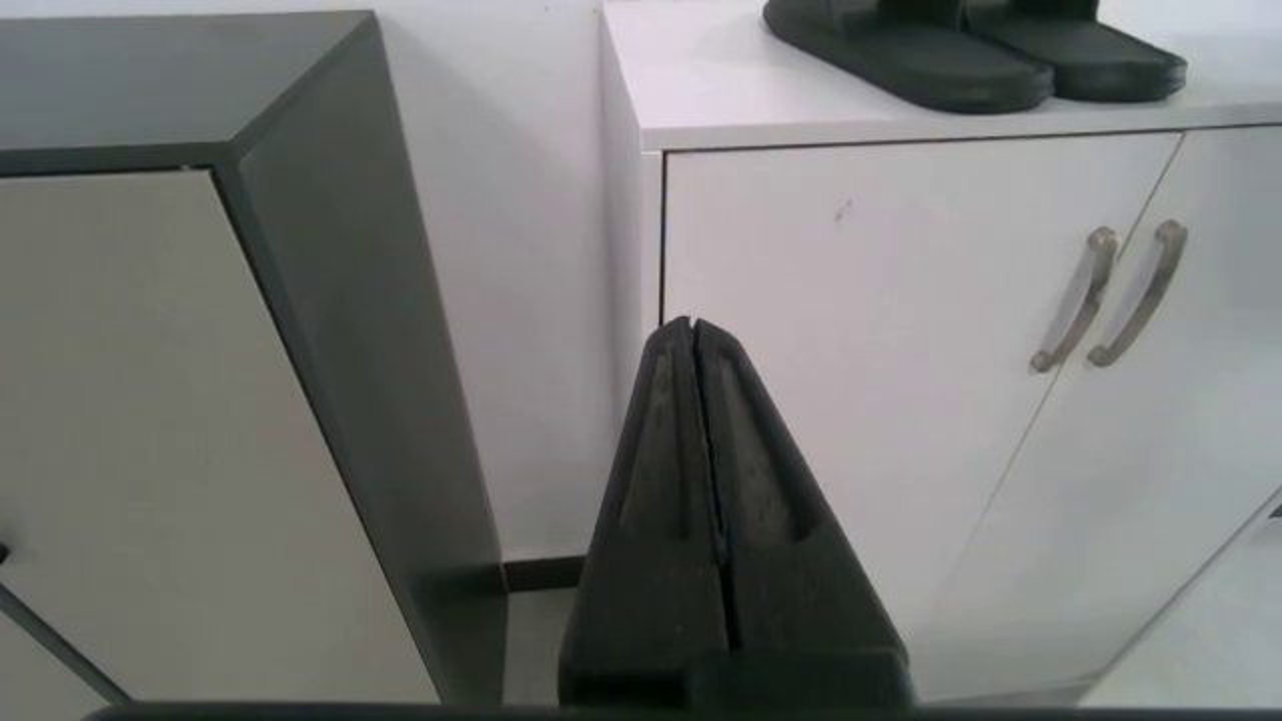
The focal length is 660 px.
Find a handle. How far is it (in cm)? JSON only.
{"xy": [1172, 233], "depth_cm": 36.0}
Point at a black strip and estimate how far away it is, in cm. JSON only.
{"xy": [541, 573], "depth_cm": 92.8}
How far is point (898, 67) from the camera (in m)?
0.335
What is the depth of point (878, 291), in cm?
36.9
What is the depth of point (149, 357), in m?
0.346
